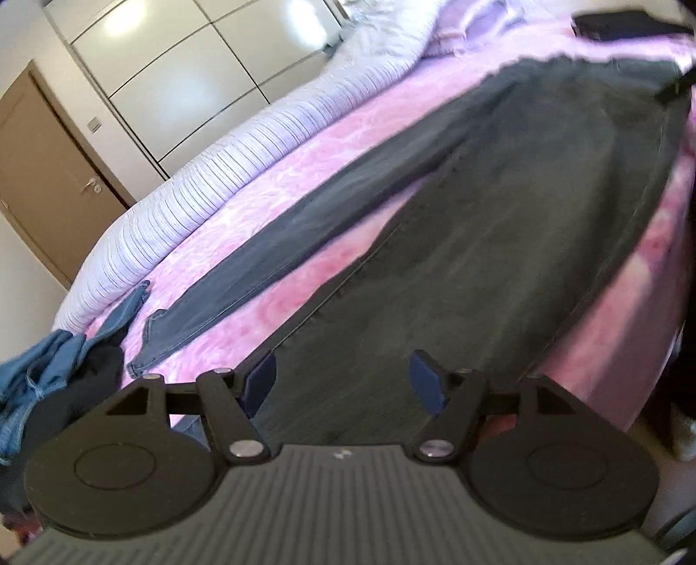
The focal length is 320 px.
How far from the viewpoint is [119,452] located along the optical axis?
0.049m

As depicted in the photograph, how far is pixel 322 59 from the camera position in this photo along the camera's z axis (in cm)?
184.1

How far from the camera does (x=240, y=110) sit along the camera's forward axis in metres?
1.830

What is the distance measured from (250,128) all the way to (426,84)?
1.537 feet

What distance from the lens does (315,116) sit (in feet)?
2.509

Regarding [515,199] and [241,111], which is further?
[241,111]

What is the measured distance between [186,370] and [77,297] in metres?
0.718

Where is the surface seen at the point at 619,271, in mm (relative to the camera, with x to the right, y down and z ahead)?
(164, -7, 141)

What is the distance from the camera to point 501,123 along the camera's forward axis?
29.0cm

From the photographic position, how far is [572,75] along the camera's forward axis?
10.61 inches

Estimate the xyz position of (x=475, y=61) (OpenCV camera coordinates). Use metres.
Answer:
(0.359, -0.612, 0.681)

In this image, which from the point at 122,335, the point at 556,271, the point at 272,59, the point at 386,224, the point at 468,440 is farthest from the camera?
the point at 272,59

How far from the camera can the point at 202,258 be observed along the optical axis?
0.576 m

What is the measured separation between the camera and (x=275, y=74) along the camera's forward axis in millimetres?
1797

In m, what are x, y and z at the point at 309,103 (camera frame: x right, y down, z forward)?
(-0.091, -0.476, 0.760)

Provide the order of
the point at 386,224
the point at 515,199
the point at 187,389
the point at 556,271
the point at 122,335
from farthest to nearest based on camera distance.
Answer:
1. the point at 122,335
2. the point at 386,224
3. the point at 515,199
4. the point at 556,271
5. the point at 187,389

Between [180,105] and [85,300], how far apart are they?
1585 mm

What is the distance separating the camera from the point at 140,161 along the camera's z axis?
67.93 inches

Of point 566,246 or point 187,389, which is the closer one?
point 187,389

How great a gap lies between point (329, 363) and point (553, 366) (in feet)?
0.456

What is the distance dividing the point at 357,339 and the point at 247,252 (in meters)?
0.287

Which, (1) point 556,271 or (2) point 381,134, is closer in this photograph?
(1) point 556,271

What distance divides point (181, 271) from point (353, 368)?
52.2 cm
